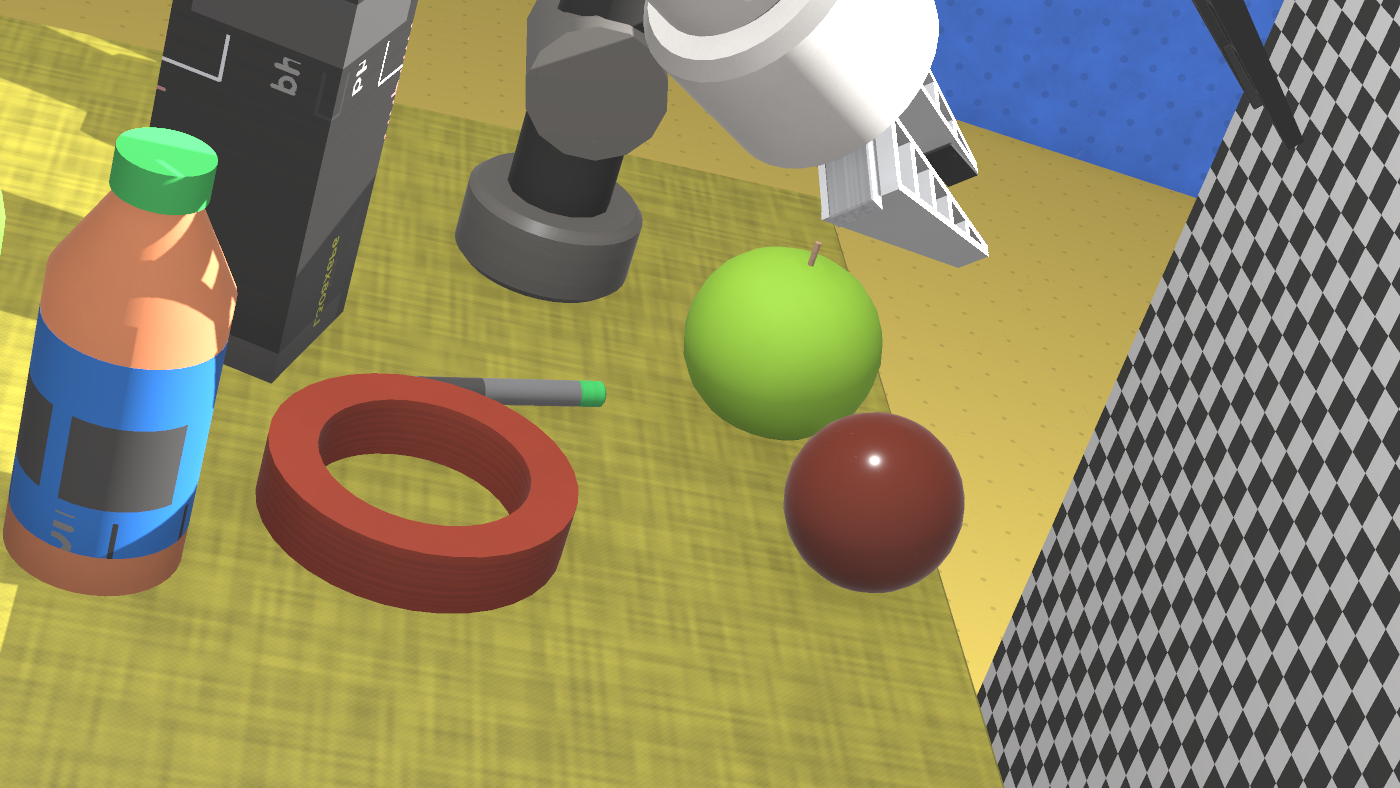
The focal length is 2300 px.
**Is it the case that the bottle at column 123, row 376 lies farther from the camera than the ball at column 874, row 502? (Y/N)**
N

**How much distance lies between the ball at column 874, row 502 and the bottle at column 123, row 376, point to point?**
That's roughly 27.0 cm.

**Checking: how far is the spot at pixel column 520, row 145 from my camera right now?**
Maybe 97.4 cm.

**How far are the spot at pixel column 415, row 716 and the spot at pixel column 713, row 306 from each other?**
Roughly 24.3 cm in a straight line.

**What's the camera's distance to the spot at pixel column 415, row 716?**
It's about 72.6 cm away.

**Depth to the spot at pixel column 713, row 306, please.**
Somewhere near 90.3 cm.

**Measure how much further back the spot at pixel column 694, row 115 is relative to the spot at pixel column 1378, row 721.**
Something like 206.2 cm.

